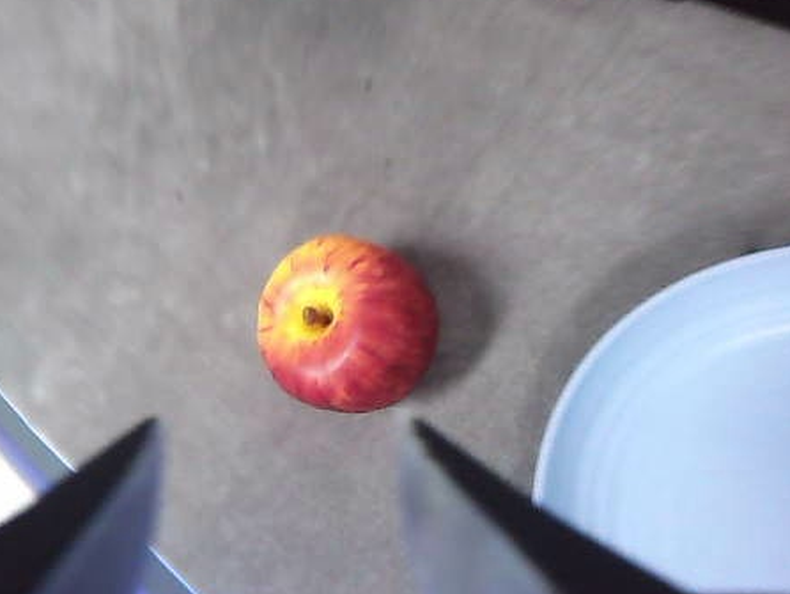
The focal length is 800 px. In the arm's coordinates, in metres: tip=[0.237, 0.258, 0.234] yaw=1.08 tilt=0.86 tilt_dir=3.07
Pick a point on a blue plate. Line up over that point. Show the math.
Blue plate: at (716, 428)
Where the gripper would land: (516, 541)
Offset right in the image ≈ 0.077 m
Offset up in the image ≈ 0.039 m
Image right, in the arm's axes = (cos(yaw), sin(yaw)) = (cos(1.08), sin(1.08)) = (0.471, 0.882)
Image up, in the arm's axes = (-sin(yaw), cos(yaw)) = (-0.882, 0.471)
Move = offset right · image right + offset up · image up = 0.077 · (0.471, 0.882) + 0.039 · (-0.882, 0.471) = (0.002, 0.086) m
Target = tip + move = (0.237, 0.258) + (0.002, 0.086) = (0.239, 0.344) m
Distance to move = √(0.002² + 0.086²) = 0.086 m
Already lined up (within 0.02 m)? 0.086 ≥ 0.02, so no
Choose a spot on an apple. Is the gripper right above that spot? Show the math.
Apple: at (348, 321)
Where the gripper would land: (516, 541)
Offset right in the image ≈ -0.045 m
Offset up in the image ≈ 0.077 m
Image right, in the arm's axes = (cos(yaw), sin(yaw)) = (cos(1.08), sin(1.08)) = (0.471, 0.882)
Image up, in the arm's axes = (-sin(yaw), cos(yaw)) = (-0.882, 0.471)
Move = offset right · image right + offset up · image up = -0.045 · (0.471, 0.882) + 0.077 · (-0.882, 0.471) = (-0.089, -0.003) m
Target = tip + move = (0.237, 0.258) + (-0.089, -0.003) = (0.148, 0.255) m
Distance to move = √((-0.089)² + (-0.003)²) = 0.089 m
Lined up (within 0.02 m)? 0.089 ≥ 0.02, so no
